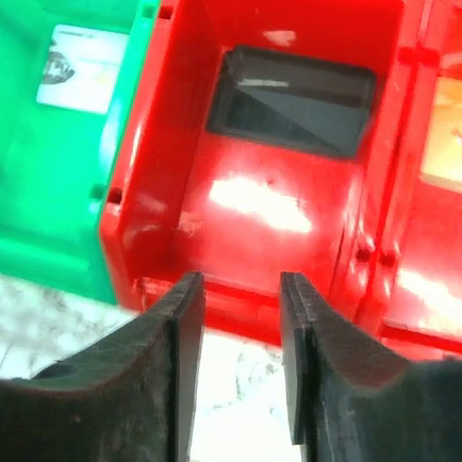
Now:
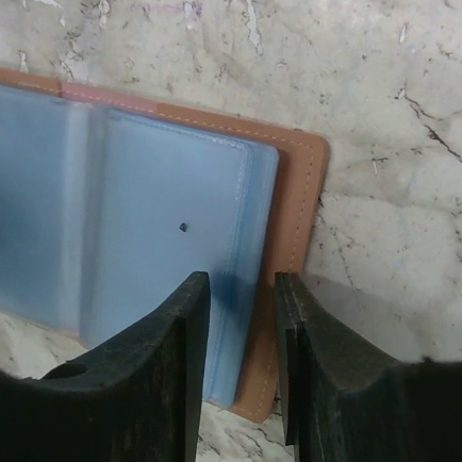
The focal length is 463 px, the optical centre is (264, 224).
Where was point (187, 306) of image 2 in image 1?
on the gripper
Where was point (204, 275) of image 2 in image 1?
on the gripper
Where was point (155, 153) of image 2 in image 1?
out of view
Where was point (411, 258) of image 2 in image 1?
out of view
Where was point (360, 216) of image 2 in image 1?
out of view
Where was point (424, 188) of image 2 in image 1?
out of view
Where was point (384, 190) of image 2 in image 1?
out of view
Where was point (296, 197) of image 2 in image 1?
out of view
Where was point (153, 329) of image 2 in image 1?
on the gripper
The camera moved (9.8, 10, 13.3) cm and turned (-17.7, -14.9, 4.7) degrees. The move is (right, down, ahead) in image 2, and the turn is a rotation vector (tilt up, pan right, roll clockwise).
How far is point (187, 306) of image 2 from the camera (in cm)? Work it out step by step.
In image 1: it moves with the camera, so can't triangulate
Depth by eye ≈ 10.9 cm
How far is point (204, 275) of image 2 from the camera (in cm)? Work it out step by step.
In image 1: it moves with the camera, so can't triangulate
Depth by eye ≈ 14.1 cm
